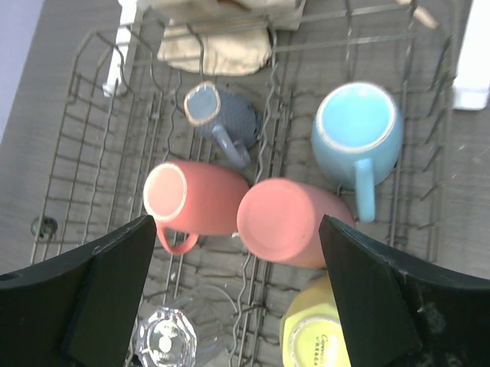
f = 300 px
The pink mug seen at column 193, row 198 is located 13.6 cm from the end effector's fingertips.
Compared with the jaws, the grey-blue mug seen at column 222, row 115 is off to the left.
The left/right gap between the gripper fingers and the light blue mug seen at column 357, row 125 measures 9.1 cm right.
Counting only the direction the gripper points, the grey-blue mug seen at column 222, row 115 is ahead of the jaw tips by 17.1 cm.
